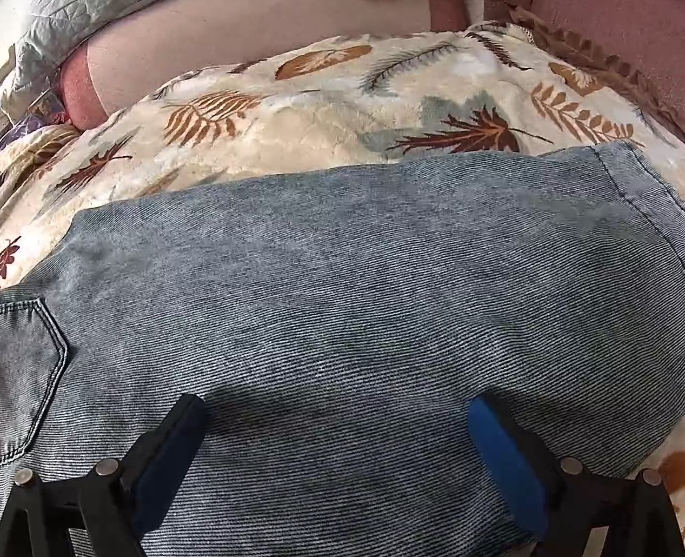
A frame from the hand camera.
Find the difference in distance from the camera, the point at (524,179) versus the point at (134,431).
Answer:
approximately 6.8 cm
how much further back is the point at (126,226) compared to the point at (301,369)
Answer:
approximately 5.7 cm
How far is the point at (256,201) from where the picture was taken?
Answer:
approximately 16.6 cm
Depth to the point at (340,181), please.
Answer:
approximately 17.1 cm
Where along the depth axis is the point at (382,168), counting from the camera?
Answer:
approximately 17.8 cm
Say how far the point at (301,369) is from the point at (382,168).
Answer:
approximately 12.0 cm
